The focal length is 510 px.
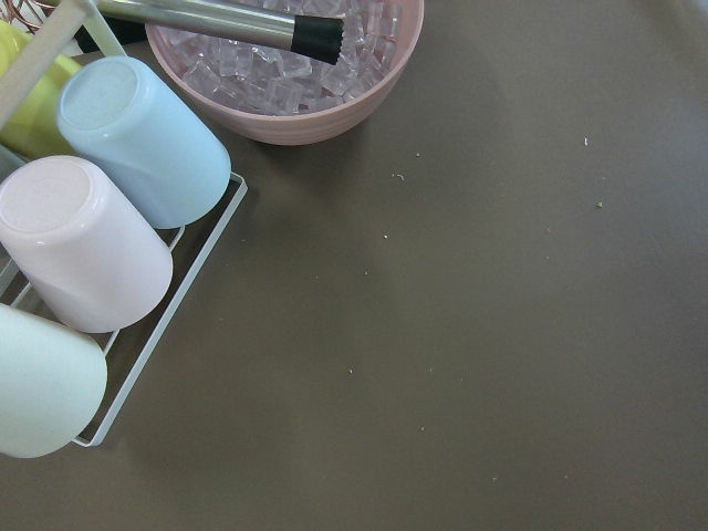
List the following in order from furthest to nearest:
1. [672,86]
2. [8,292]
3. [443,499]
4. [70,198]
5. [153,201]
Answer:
[672,86]
[8,292]
[443,499]
[153,201]
[70,198]

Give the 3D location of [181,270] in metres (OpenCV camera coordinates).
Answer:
(-0.136, 0.002, 0.407)

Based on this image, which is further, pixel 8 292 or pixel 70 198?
pixel 8 292

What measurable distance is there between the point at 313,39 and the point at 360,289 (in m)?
0.187

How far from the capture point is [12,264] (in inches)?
15.75

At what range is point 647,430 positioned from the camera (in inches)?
14.84

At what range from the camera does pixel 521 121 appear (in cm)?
45.3

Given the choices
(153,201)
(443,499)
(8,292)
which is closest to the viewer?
(153,201)

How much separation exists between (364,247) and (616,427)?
23.2cm

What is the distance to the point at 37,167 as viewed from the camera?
0.260m

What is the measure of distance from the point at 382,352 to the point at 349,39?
24.9cm

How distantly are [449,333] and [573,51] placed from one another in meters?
0.293

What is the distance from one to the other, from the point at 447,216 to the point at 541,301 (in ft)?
0.330

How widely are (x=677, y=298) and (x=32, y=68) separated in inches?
18.24

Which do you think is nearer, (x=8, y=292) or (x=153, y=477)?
(x=153, y=477)

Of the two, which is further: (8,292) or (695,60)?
(695,60)

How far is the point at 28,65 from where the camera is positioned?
0.262 meters

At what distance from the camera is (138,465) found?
365 mm

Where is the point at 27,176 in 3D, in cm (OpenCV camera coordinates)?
(-16.4, -4.6, 25.7)

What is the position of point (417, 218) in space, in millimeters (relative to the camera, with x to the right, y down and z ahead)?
(52, -41, 424)

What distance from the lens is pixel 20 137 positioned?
31.4 centimetres

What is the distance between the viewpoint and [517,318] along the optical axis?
40.1 centimetres

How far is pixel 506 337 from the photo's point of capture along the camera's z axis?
1.299ft
